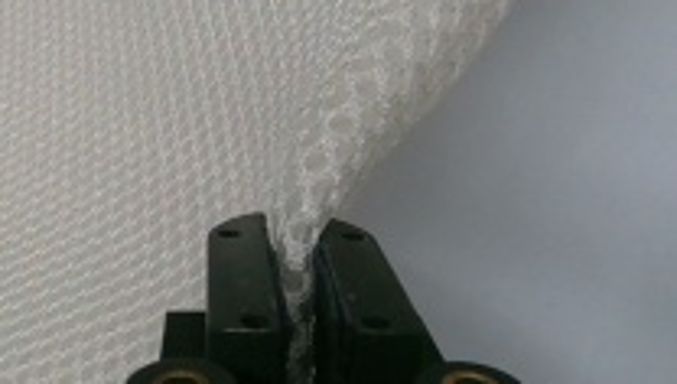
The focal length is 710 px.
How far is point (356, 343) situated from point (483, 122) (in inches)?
3.64

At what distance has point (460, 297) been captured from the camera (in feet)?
0.453

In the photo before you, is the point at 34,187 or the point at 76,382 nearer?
the point at 76,382

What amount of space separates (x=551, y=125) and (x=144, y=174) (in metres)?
0.088

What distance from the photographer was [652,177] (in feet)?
0.487

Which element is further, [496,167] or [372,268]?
[496,167]

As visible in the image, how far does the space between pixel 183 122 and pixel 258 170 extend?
2.8cm

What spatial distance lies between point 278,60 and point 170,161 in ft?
0.107

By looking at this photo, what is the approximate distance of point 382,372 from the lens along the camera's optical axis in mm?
76

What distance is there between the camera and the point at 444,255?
0.143 m

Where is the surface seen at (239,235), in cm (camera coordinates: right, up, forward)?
(-1.5, -0.6, 10.3)

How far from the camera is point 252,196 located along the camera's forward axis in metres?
0.142

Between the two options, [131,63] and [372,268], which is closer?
[372,268]

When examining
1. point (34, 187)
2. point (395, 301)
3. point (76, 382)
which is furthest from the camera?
point (34, 187)

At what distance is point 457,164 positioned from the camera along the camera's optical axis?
0.154 m

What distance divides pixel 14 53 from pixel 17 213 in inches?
1.84

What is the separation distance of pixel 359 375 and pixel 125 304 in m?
0.079

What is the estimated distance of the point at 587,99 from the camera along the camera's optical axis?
0.159m

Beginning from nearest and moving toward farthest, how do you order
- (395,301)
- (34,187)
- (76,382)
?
(395,301) → (76,382) → (34,187)

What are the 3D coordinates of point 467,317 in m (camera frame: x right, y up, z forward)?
(0.023, -0.024, 0.136)

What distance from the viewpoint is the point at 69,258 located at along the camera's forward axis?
0.152m

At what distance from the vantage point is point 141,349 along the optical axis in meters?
0.131

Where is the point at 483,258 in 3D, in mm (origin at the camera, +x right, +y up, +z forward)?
(27, -13, 142)
